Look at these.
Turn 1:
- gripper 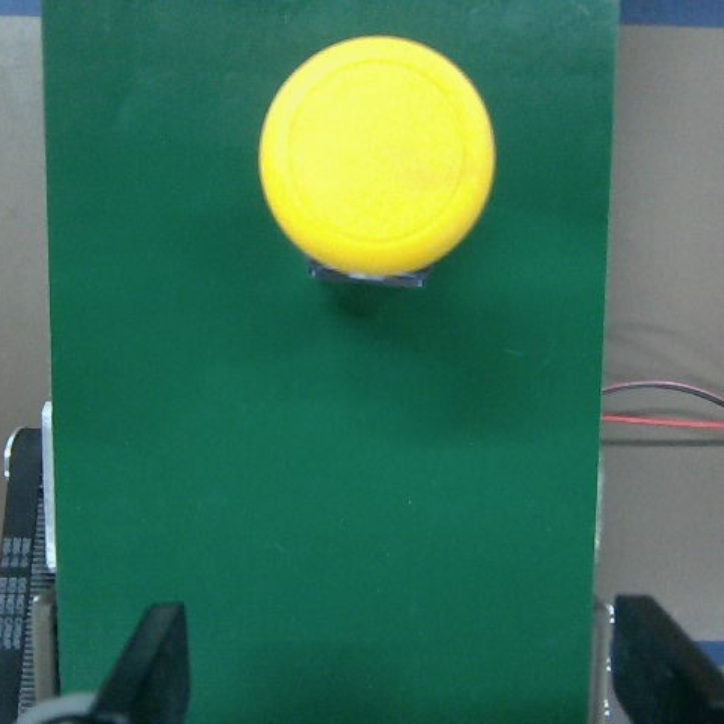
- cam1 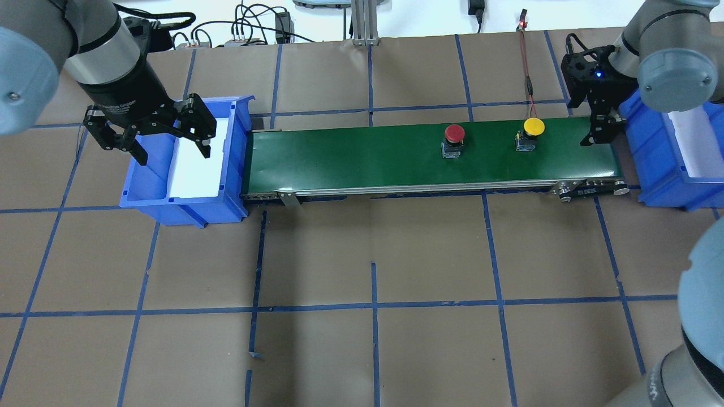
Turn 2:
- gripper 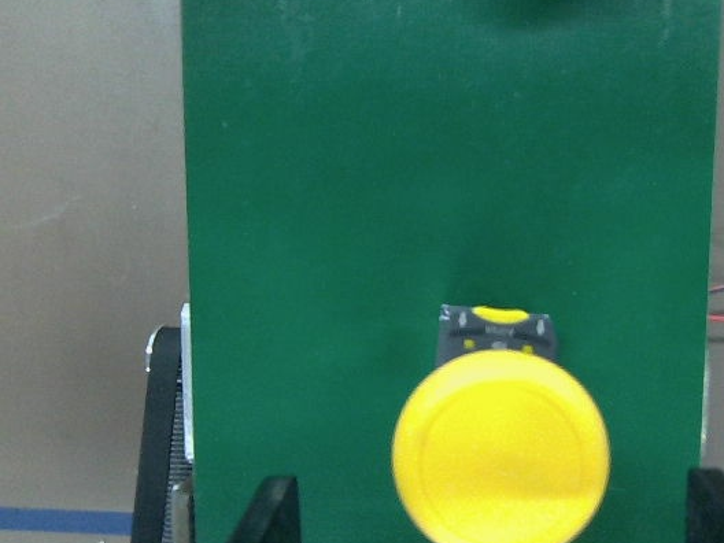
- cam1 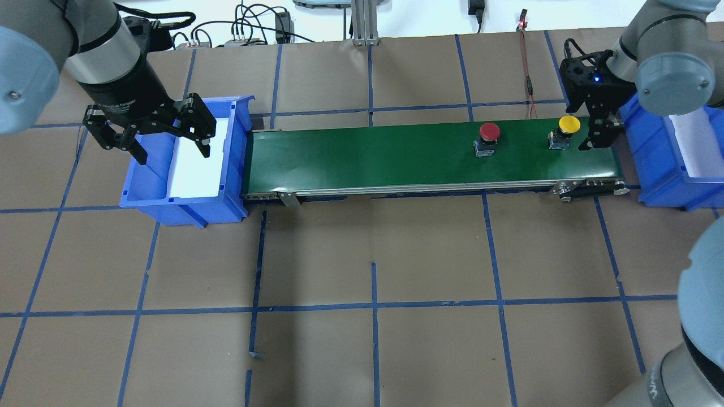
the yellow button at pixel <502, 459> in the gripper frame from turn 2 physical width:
5cm
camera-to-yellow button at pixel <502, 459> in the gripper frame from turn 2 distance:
14cm
